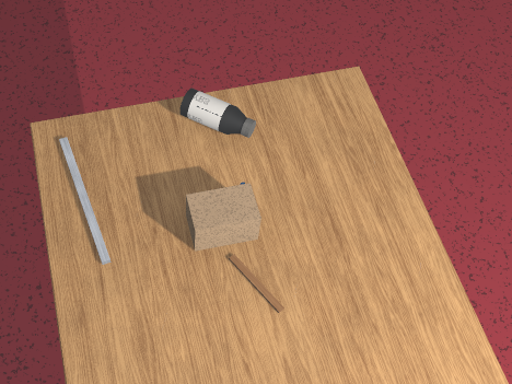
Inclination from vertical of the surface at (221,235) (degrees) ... 0
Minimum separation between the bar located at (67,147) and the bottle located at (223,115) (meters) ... 0.188
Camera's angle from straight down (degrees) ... 34
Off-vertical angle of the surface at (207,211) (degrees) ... 90
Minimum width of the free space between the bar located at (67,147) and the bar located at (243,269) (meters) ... 0.175
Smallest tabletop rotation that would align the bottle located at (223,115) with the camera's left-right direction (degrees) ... 26
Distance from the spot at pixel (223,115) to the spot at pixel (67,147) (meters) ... 0.260
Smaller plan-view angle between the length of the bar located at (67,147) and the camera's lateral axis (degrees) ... 67
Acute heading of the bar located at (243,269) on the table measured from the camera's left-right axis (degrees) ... 49
